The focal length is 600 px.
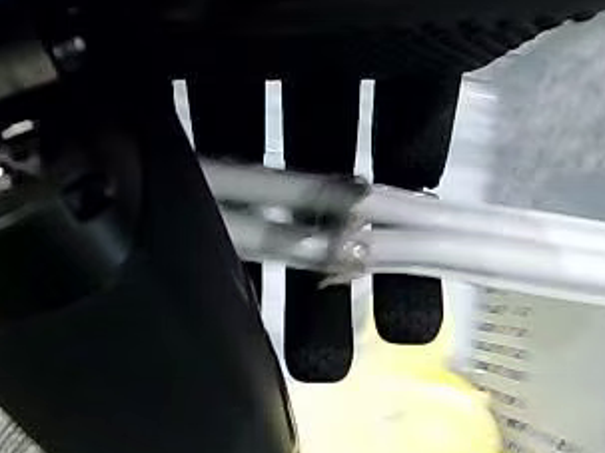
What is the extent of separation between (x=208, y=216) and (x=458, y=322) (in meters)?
0.37

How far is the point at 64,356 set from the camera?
0.06 meters

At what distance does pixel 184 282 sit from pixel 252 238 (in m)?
0.04

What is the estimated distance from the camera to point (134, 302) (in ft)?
0.20

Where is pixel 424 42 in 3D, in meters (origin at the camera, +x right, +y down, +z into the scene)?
(0.013, -0.020, 0.070)

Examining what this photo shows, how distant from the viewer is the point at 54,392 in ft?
0.21

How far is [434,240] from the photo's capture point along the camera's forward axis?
106 mm

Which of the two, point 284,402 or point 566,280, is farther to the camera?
point 566,280

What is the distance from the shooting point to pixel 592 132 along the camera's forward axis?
35.1cm

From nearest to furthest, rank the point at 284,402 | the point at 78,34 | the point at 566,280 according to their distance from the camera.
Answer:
the point at 78,34 → the point at 284,402 → the point at 566,280

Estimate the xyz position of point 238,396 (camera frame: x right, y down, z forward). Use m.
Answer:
(-0.008, 0.021, 0.074)

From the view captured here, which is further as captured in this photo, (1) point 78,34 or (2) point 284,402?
(2) point 284,402

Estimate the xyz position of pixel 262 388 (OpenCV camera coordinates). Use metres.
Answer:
(-0.005, 0.021, 0.077)

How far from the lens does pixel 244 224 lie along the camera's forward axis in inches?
4.08

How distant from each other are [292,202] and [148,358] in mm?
46

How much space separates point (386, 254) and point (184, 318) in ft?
0.17

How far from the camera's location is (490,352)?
1.283ft

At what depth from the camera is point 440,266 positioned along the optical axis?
0.355 feet

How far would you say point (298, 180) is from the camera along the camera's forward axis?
0.340 ft

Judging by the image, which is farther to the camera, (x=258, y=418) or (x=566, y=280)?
(x=566, y=280)

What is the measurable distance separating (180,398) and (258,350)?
1.2 cm

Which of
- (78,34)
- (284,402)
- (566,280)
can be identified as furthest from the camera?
(566,280)
